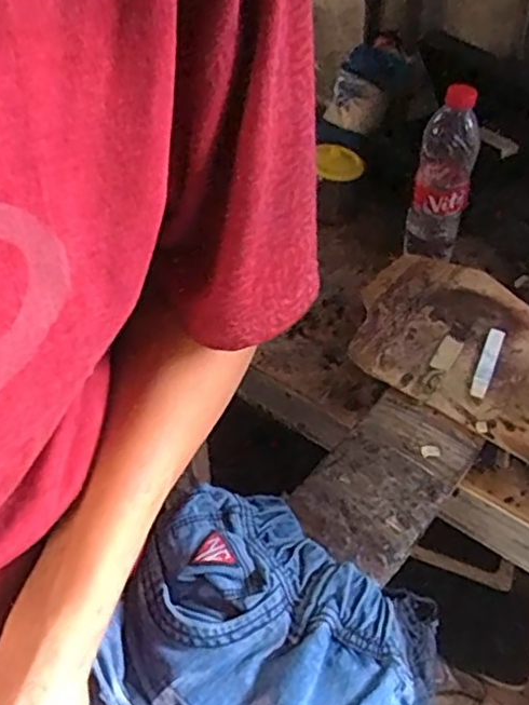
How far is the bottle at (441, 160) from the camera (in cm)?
70.7
